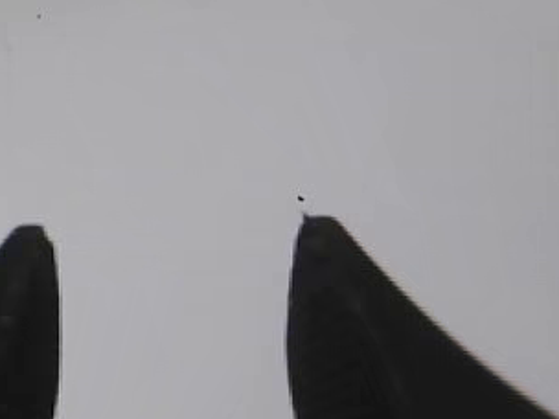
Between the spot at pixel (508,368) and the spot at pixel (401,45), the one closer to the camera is the spot at pixel (508,368).
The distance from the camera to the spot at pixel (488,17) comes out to 458 millimeters.
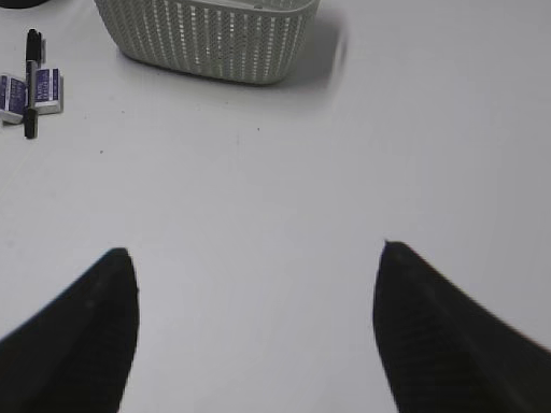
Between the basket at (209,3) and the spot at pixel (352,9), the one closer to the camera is the basket at (209,3).
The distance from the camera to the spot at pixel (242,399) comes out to 324 millimeters.
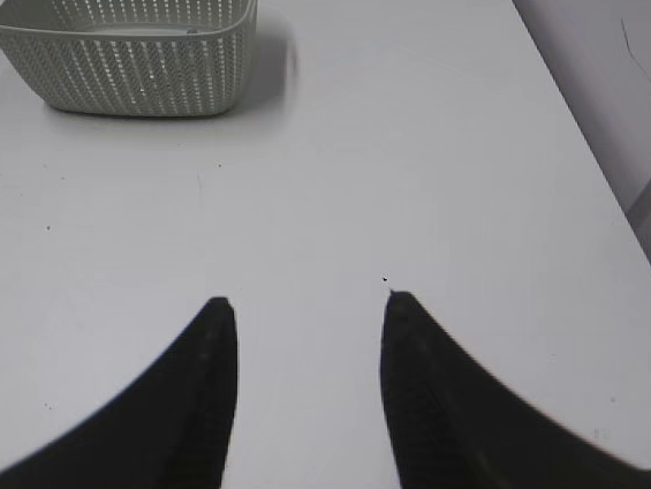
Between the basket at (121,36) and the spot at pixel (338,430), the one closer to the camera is the spot at pixel (338,430).
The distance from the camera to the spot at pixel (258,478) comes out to 316 millimeters.
